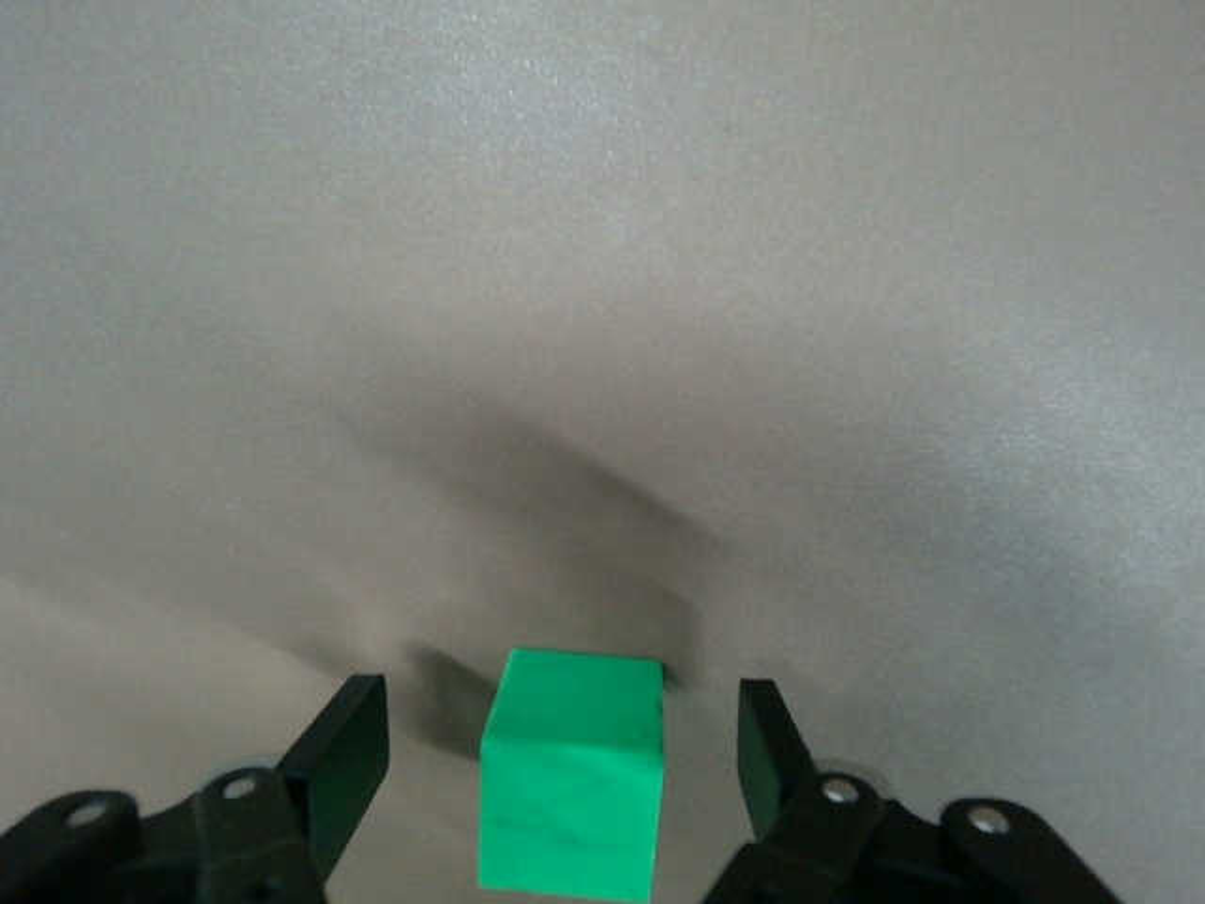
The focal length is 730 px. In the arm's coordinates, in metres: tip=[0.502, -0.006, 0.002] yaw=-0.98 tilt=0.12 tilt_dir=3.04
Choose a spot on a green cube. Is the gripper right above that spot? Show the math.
Green cube: at (571, 744)
Going straight down, the gripper lands at: (562, 735)
Error right in the image: about 0.006 m
Error up in the image: about 0.019 m
Image right, in the arm's axes = (cos(yaw), sin(yaw)) = (cos(-0.98), sin(-0.98)) = (0.557, -0.830)
Image up, in the arm's axes = (-sin(yaw), cos(yaw)) = (0.830, 0.557)
Move = error right * image right + error up * image up = 0.006 * (0.557, -0.830) + 0.019 * (0.830, 0.557) = (0.019, 0.006) m
Goal = tip + move = (0.502, -0.006) + (0.019, 0.006) = (0.521, 0.000) m
Length of the move = sqrt(0.019^2 + 0.006^2) = 0.01992 m
Lined up (within 0.02 m)? 0.01992 < 0.02, so yes
